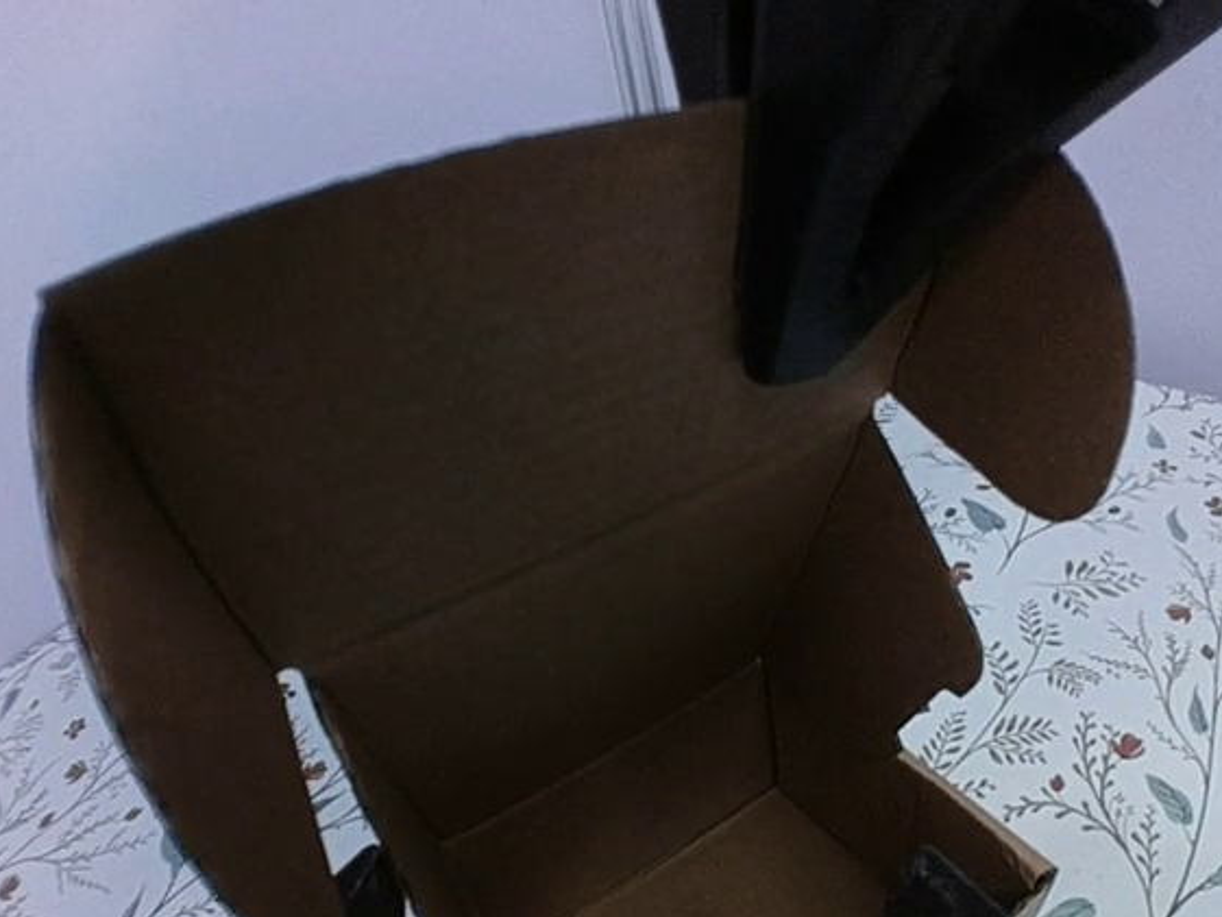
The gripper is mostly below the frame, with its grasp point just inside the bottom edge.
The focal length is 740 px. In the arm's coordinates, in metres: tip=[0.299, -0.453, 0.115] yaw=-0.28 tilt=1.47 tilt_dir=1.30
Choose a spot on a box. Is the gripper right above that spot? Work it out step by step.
Box: pixel (419, 436)
Where the gripper would land: (650, 895)
Offset right in the picture ≈ -0.011 m
Offset up in the picture ≈ 0.009 m
Picture right, in the arm's axes = (cos(yaw), sin(yaw)) = (cos(-0.28), sin(-0.28)) = (0.961, -0.276)
Picture up, in the arm's axes = (-sin(yaw), cos(yaw)) = (0.276, 0.961)
Move = offset right × picture right + offset up × picture up = -0.011 × (0.961, -0.276) + 0.009 × (0.276, 0.961) = (-0.008, 0.012) m
New position = tip + move = (0.299, -0.453) + (-0.008, 0.012) = (0.291, -0.441) m
Distance to move = √((-0.008)² + 0.012²) = 0.014 m
Lined up (within 0.02 m)? 0.014 < 0.02, so yes
